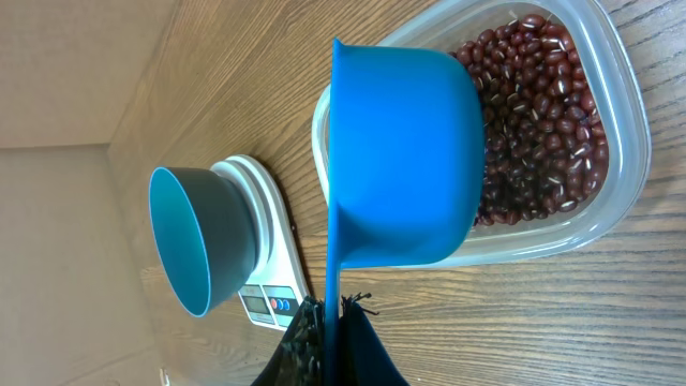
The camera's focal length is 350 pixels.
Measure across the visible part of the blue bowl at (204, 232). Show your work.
Real size ≈ 13.7 cm
Edge pixels: (187, 169), (221, 302)
Size in pixels = √((221 − 187)² + (302 − 169)²) = 137 px
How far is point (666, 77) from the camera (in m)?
0.15
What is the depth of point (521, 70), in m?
0.16
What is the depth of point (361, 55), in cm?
10.7
